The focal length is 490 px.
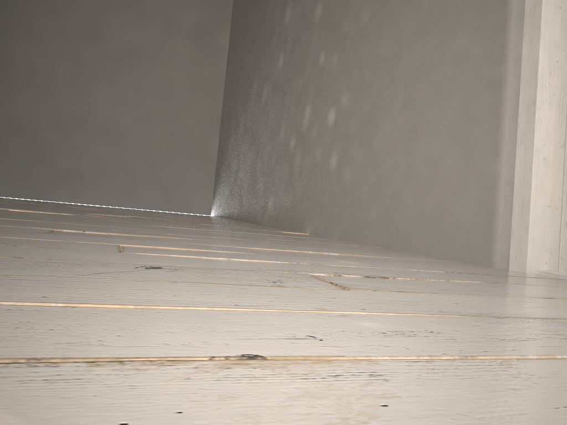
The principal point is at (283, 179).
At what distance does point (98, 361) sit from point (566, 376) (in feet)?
1.08

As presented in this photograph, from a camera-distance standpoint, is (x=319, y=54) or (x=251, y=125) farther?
(x=251, y=125)

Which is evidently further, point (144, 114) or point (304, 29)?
point (144, 114)

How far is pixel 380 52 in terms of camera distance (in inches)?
85.5

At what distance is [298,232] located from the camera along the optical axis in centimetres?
270

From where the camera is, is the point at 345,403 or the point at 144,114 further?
the point at 144,114

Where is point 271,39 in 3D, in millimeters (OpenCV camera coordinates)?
(-100, -1128, 3943)

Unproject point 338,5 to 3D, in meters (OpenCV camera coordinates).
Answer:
(0.30, -0.95, 2.69)

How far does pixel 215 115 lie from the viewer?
5629mm

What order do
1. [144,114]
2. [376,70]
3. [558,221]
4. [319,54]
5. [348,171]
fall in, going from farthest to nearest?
1. [144,114]
2. [319,54]
3. [348,171]
4. [376,70]
5. [558,221]

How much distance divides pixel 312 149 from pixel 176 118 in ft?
9.96

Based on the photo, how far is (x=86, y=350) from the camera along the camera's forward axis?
315 millimetres

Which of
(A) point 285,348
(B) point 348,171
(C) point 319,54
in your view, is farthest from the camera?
(C) point 319,54

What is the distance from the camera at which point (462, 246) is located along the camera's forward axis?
152cm

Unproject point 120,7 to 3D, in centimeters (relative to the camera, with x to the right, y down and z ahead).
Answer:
(-177, -187, 534)

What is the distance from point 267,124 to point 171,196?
2100mm

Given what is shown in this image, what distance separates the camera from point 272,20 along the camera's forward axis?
3.98 m

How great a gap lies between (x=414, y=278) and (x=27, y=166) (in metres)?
4.97

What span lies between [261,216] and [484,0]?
2.38 m

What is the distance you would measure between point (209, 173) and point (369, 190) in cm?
367

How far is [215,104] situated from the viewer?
5635 millimetres

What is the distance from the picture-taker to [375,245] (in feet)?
6.64

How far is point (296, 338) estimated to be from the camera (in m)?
0.39
